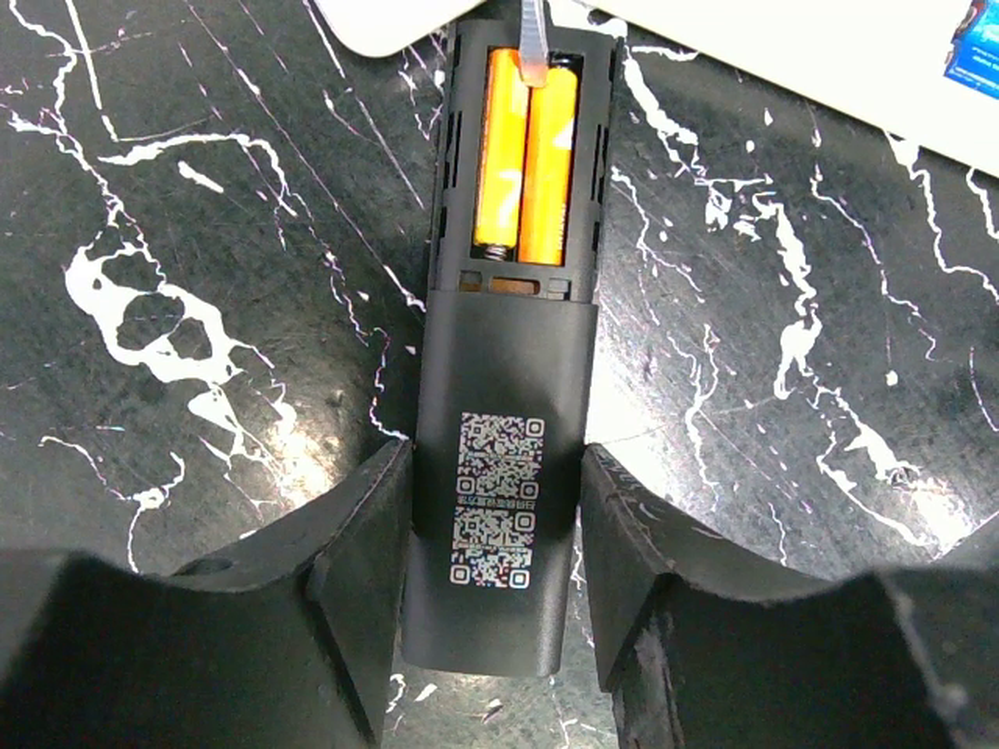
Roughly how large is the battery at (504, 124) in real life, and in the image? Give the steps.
Physical size ≈ 4.5 cm
Edge pixels: (493, 258), (511, 51)
Apparent size = √((511 - 493)² + (258 - 51)²) = 208 px
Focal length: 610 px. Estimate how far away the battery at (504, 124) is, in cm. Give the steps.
Distance from the camera = focal length · physical size / apparent size = 610 · 4.5 / 208 = 13.2 cm
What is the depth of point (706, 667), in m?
0.061
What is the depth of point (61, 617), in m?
0.033
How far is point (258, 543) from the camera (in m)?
0.083
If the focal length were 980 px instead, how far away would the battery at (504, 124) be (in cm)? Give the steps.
Distance from the camera = focal length · physical size / apparent size = 980 · 4.5 / 208 = 21.2 cm
